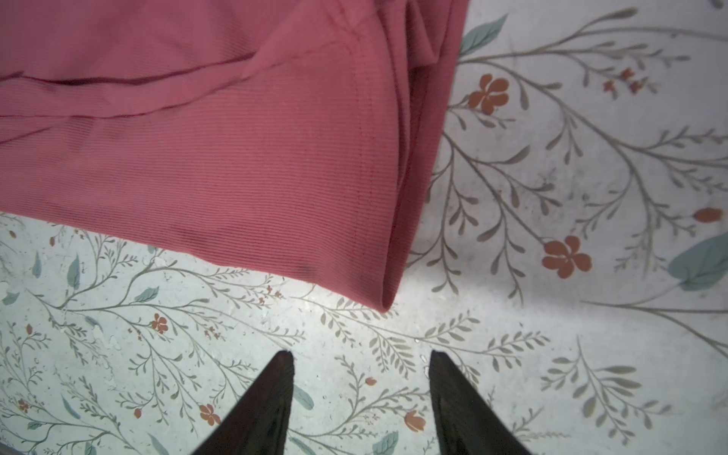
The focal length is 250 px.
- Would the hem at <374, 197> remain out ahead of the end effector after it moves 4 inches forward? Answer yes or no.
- No
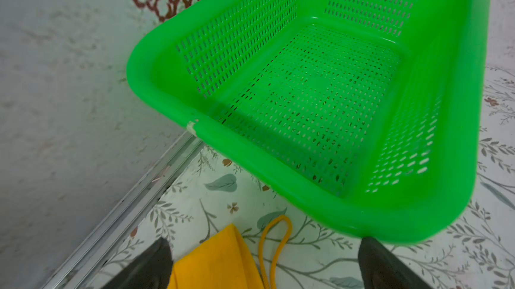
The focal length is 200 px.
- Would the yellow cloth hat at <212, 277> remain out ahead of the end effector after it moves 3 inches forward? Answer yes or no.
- No
